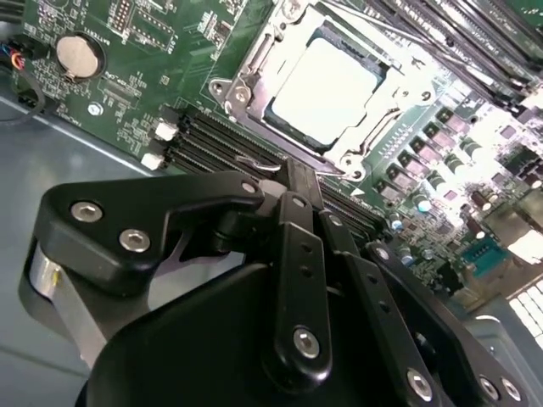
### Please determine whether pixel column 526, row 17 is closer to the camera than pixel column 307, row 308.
no

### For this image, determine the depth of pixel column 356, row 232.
about 0.222 m

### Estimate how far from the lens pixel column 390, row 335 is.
about 0.076 m

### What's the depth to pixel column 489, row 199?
about 0.206 m

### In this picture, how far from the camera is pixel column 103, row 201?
about 0.080 m

